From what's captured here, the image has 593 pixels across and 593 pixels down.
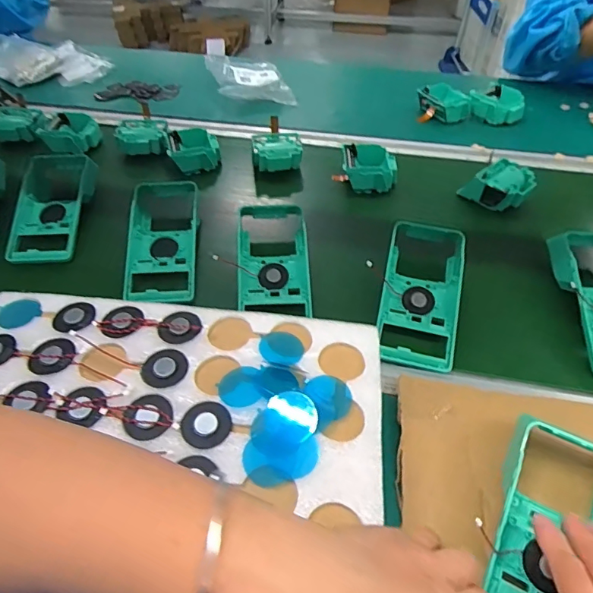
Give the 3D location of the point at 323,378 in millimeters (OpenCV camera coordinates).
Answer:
(20, 60, 355)

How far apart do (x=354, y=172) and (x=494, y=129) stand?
33.5 cm

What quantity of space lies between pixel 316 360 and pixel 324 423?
0.173ft

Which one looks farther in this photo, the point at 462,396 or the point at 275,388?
the point at 462,396

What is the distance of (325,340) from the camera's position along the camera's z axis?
37.7 cm

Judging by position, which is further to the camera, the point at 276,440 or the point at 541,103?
the point at 541,103

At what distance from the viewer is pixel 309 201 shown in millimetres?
725

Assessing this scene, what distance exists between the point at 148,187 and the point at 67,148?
0.255 metres

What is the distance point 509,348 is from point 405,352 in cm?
19.4

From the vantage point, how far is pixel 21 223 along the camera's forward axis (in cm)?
61.3

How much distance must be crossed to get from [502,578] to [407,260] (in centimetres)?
34.5

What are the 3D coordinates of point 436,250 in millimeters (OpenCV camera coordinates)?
(171, -58, 589)

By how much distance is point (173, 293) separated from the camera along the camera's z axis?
54.7 cm

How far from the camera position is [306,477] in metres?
0.307

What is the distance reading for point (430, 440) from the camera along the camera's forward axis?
436 millimetres

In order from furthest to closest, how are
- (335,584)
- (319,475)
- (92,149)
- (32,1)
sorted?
(32,1) > (92,149) > (319,475) > (335,584)

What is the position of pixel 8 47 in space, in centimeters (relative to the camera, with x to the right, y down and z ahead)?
(-66.9, -57.8, 104.2)

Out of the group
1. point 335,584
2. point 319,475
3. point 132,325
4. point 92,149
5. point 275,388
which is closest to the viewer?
point 335,584

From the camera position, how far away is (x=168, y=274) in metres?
0.564

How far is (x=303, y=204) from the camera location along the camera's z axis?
72.5cm

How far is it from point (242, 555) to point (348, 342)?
0.221 metres

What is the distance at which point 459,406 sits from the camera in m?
0.457
